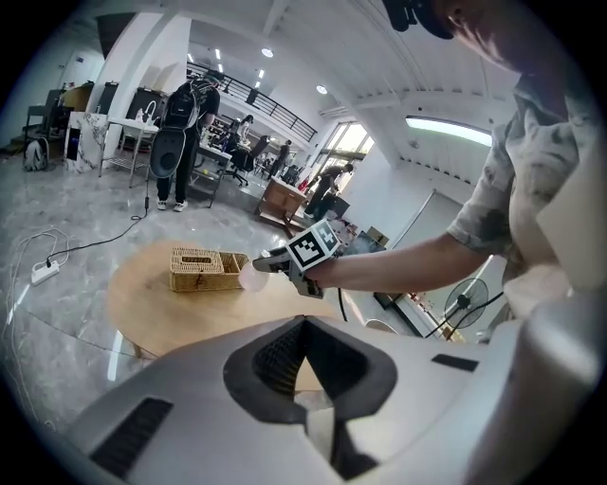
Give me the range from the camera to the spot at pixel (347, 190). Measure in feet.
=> Approximately 14.5 feet.
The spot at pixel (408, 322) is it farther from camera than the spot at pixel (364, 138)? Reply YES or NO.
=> NO
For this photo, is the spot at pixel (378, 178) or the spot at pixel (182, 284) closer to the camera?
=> The spot at pixel (182, 284) is the nearer one.
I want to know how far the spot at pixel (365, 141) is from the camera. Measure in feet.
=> It's roughly 15.3 feet from the lens.
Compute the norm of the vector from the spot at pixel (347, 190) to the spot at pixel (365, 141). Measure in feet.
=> ~8.2 feet
